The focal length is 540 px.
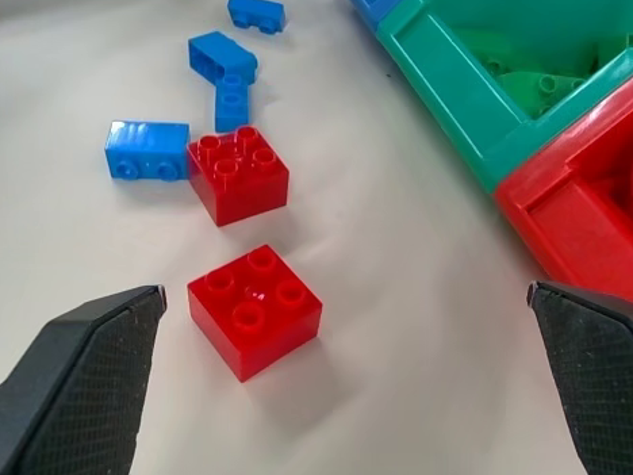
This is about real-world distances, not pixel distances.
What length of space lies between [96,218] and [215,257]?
0.05 m

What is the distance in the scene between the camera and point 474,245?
0.22 m

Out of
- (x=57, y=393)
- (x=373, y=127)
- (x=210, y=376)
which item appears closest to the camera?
(x=57, y=393)

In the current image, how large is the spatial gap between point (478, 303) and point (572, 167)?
0.06 metres

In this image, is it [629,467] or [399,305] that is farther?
[399,305]

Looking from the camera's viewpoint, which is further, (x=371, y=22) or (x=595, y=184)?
(x=371, y=22)

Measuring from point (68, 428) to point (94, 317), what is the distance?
0.02 meters

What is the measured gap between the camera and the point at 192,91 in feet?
0.88

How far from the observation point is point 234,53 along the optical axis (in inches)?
10.64

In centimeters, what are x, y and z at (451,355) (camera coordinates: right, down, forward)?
(4.7, 4.1, 18.3)

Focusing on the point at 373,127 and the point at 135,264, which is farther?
the point at 373,127

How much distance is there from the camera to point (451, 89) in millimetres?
239

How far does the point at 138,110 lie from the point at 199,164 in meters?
0.07

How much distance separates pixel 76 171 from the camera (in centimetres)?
22.6

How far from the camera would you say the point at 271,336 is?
16.3cm

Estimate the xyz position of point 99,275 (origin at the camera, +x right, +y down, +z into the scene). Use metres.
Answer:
(-0.078, 0.014, 0.193)

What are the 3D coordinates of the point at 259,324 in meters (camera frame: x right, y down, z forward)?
(-0.017, 0.026, 0.162)

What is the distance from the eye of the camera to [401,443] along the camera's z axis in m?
0.16

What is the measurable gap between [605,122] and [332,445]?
5.56 inches

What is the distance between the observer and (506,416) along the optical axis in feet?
0.55

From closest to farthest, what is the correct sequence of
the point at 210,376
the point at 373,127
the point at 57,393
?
1. the point at 57,393
2. the point at 210,376
3. the point at 373,127

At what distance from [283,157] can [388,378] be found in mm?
115

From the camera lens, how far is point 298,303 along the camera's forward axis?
16.8cm
